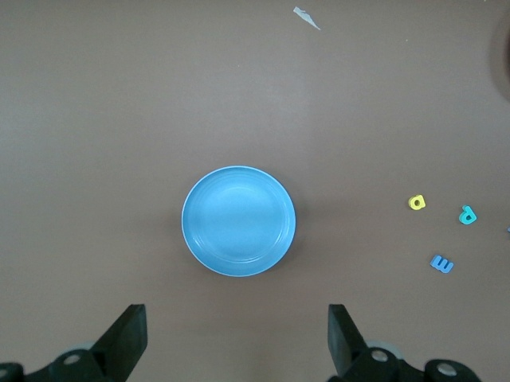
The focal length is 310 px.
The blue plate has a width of 19.4 cm.
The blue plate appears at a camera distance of 54.8 cm.
